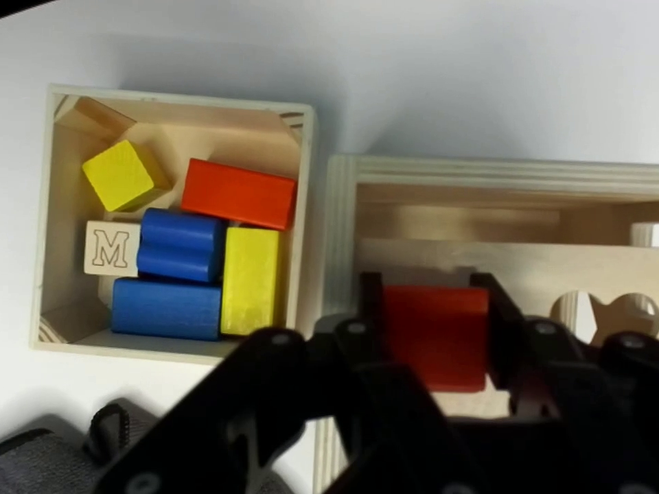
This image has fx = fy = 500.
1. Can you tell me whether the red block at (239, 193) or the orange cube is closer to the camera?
Closer: the orange cube
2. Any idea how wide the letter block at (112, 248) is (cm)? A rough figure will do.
I'd say 3 centimeters.
